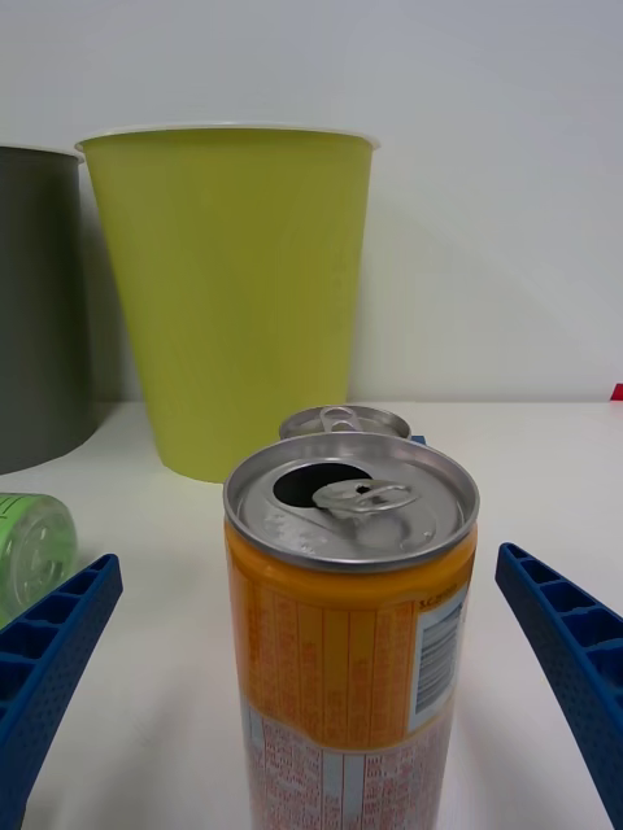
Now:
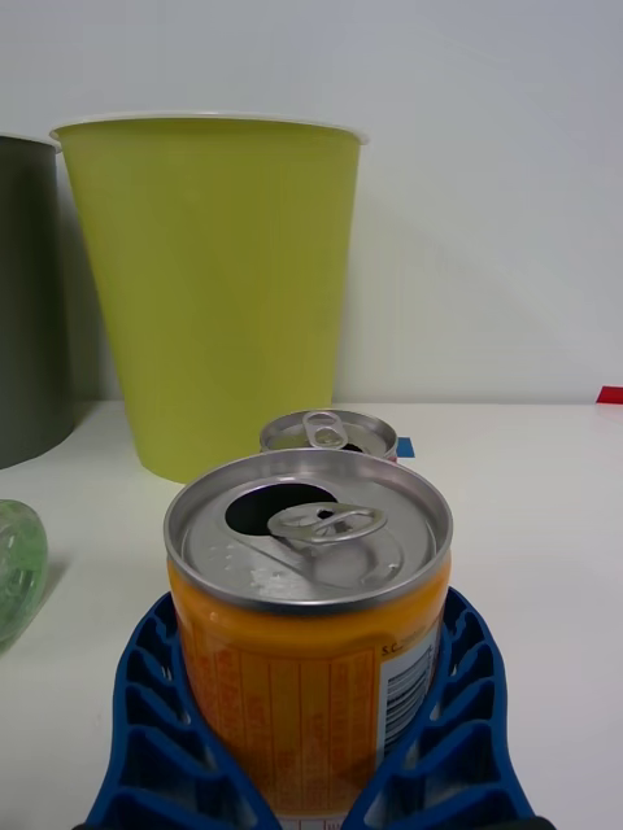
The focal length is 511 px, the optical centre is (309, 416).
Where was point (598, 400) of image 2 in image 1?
[612, 397]
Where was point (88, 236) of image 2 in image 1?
[111, 243]
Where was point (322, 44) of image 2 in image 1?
[333, 52]
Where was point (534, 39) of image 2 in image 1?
[542, 41]
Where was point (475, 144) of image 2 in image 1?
[485, 145]
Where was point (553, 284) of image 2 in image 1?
[565, 282]
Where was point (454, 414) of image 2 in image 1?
[468, 412]
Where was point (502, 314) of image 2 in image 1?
[515, 312]
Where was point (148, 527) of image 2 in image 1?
[170, 522]
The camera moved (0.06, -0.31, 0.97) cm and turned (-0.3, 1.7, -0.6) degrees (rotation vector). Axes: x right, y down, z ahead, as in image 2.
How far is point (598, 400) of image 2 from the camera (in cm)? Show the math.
Same point in image 1: (612, 397)
Lens distortion: small
Without the rotation = (612, 397) rotated by (0.3, -1.7, 0.6) degrees = (592, 398)
Disparity in x = 592 - 598 = -6 px, too small to triangulate
Estimated depth ≈ 52.3 cm
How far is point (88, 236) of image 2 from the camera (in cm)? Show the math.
Same point in image 1: (111, 243)
Lens distortion: small
Without the rotation = (111, 243) rotated by (0.3, -1.7, 0.6) degrees = (95, 236)
Disparity in x = 95 - 88 = 7 px, too small to triangulate
Estimated depth ≈ 31.8 cm
